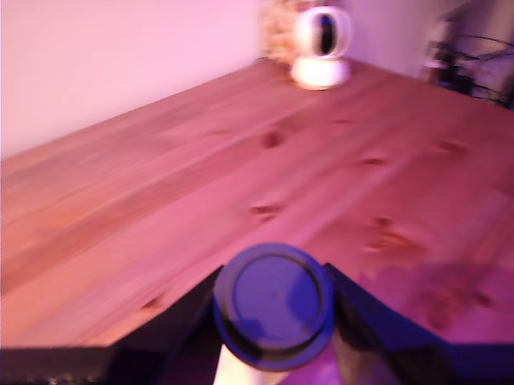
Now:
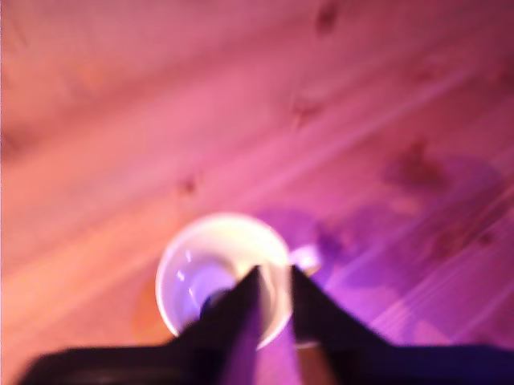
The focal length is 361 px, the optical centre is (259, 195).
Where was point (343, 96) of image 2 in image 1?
[301, 192]
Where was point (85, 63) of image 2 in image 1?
[55, 208]
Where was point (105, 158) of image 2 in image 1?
[67, 290]
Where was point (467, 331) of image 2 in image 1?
out of view
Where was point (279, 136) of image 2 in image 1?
[245, 237]
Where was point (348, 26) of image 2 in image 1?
[296, 137]
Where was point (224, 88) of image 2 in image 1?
[187, 205]
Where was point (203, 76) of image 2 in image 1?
[167, 199]
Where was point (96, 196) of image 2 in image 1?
[55, 331]
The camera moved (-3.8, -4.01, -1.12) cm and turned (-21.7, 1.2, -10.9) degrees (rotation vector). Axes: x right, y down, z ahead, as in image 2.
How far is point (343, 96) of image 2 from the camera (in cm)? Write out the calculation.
Same point in image 1: (301, 192)
Lens distortion: small
Without the rotation = (301, 192) rotated by (21.7, -1.2, 10.9) degrees = (310, 57)
Parallax in y = 57 − 96 = -39 px
Pixels from centre = 57 − 195 = -138 px
Depth = (focal length × move down − pixels from centre × move ahead) / parallax = (361 × (-4.01) − (-138) × (-1.12)) / (-39) = (-1447.61 − 154.56) / (-39) = -1602.17 / (-39) = 41.1 cm
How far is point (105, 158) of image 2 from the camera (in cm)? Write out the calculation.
Same point in image 1: (67, 290)
Lens distortion: small
Without the rotation = (67, 290) rotated by (21.7, -1.2, 10.9) degrees = (57, 113)
Parallax in x = 57 − 105 = -48 px
Pixels from centre = 57 − 259 = -202 px
Depth = (focal length × move right − pixels from centre × move ahead) / parallax = (361 × (-3.8) − (-202) × (-1.12)) / (-48) = (-1371.8 − 226.24) / (-48) = -1598.04 / (-48) = 33.3 cm
